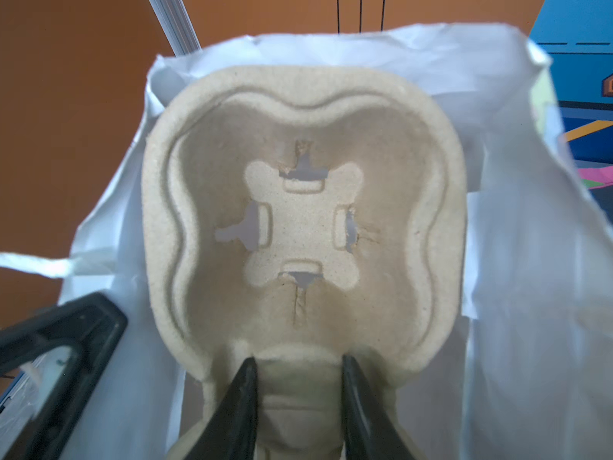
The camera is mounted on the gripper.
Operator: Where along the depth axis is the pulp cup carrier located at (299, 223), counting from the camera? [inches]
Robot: ~5.0 inches
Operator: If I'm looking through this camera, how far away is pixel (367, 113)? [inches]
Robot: ~3.4 inches
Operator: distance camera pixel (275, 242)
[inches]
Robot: ~5.0 inches
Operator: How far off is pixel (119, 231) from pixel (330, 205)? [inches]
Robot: ~3.4 inches
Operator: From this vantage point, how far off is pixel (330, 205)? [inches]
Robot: ~4.9 inches
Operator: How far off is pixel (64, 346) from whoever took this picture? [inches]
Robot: ~3.0 inches
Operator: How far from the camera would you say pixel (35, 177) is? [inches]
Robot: ~14.9 inches
